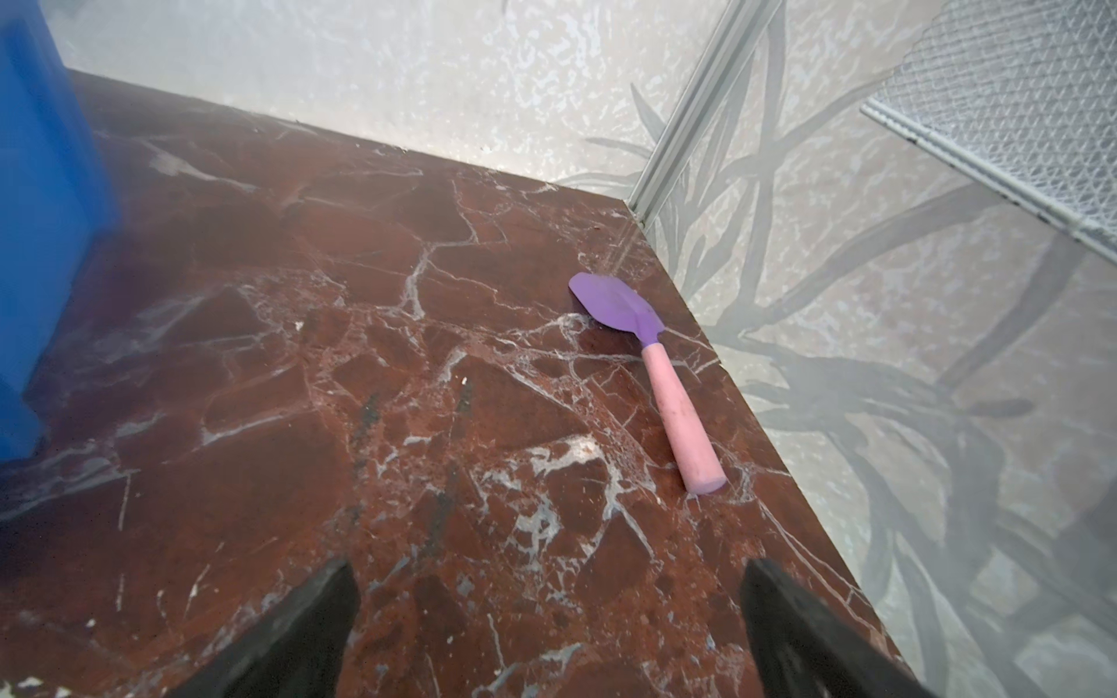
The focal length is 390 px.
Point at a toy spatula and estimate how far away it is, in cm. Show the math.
Location: (614, 303)
Edge pixels: (599, 275), (721, 485)
Span in pixels = sqrt((721 - 599)**2 + (485 - 275)**2) = 243 px
Real span ~ 19.5 cm
Depth = focal length * real span / span in pixels = 390 * 19.5 / 243 = 31.3 cm
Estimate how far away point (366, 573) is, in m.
0.173
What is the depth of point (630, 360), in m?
0.326
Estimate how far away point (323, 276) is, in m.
0.267
